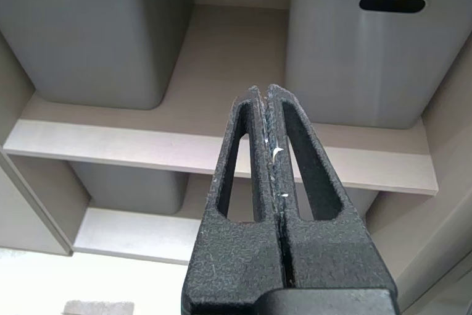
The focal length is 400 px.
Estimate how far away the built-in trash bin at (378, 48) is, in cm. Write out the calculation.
Physical span: about 22.8 cm
Edges: (287, 43), (455, 54)
Span in pixels = sqrt((455 - 287)^2 + (54 - 43)^2) = 168 px
Depth = focal length * physical span / span in pixels = 400 * 22.8 / 168 = 54.3 cm
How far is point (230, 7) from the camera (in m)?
0.932
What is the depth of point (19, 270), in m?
0.973
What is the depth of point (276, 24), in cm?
88.3
